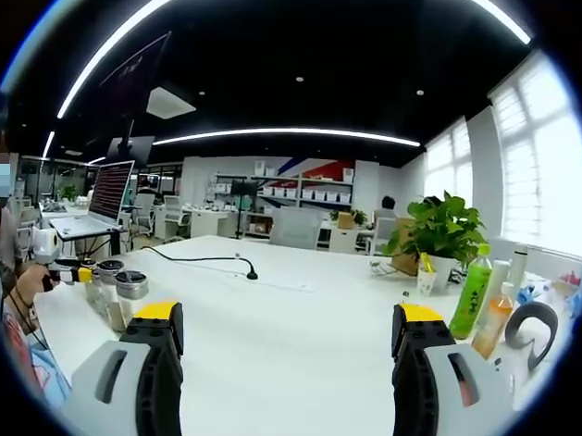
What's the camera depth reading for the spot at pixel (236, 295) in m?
About 0.46 m.

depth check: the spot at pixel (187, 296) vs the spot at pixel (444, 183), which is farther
The spot at pixel (444, 183).

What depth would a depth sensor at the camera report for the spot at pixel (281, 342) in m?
About 0.30 m.

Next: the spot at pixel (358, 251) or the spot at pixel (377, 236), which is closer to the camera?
The spot at pixel (377, 236).

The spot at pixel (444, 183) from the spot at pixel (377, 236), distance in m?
About 1.83 m.

